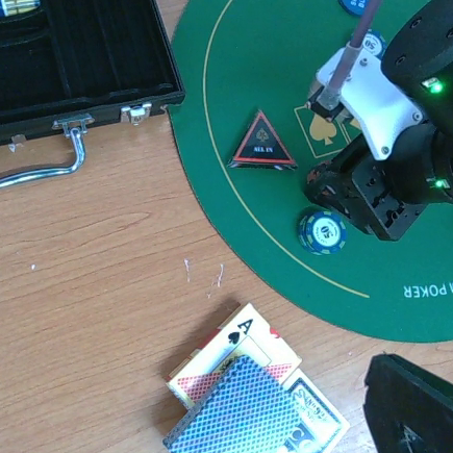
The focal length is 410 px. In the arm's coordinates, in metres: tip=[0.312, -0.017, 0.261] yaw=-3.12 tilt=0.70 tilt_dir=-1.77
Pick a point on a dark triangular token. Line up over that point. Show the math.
Dark triangular token: at (260, 148)
Where the gripper would land: (124, 347)
Offset right in the picture ≈ 0.121 m
Offset up in the picture ≈ 0.180 m
Picture right, in the arm's axes = (cos(yaw), sin(yaw)) = (cos(-3.12), sin(-3.12)) = (-1.000, -0.022)
Picture up, in the arm's axes = (-sin(yaw), cos(yaw)) = (0.022, -1.000)
Move = offset right × picture right + offset up × picture up = 0.121 × (-1.000, -0.022) + 0.180 × (0.022, -1.000) = (-0.117, -0.183) m
Goal = tip + move = (0.312, -0.017) + (-0.117, -0.183) = (0.195, -0.200) m
Length of the move = √((-0.117)² + (-0.183)²) = 0.217 m
Already lined up (within 0.02 m)? 0.217 ≥ 0.02, so no
